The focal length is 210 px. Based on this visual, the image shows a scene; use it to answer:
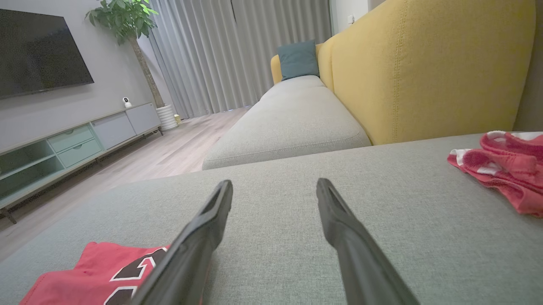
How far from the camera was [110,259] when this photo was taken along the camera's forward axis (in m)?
0.250

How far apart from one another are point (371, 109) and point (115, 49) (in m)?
3.468

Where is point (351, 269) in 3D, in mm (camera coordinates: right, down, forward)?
(26, 32, 67)

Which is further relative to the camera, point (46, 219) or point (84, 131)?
point (84, 131)

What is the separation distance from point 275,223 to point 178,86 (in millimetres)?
4292

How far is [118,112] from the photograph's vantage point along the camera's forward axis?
242.4cm

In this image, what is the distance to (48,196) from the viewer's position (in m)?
1.825

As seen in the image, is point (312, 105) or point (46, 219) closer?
point (312, 105)

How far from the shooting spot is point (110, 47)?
263.7cm

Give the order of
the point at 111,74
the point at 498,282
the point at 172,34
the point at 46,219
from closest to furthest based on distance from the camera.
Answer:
the point at 498,282 < the point at 46,219 < the point at 111,74 < the point at 172,34

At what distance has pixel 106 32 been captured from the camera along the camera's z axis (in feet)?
8.516

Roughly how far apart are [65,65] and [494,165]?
3168mm

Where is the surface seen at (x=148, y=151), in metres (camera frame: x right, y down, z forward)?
(-1.440, -0.216, 2.428)

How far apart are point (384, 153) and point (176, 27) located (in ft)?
13.813

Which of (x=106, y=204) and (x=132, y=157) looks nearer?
(x=106, y=204)

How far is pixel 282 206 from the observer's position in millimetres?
291

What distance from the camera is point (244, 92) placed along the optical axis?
373.0 cm

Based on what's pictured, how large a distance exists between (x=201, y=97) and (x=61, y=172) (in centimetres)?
256.3

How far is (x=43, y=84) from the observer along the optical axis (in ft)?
5.991

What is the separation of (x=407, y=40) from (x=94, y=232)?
0.719m

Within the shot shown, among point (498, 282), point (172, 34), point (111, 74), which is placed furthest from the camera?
point (172, 34)

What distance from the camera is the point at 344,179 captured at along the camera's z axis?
31.8cm

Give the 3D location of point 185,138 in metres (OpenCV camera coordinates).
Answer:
(-1.089, -0.392, 2.620)
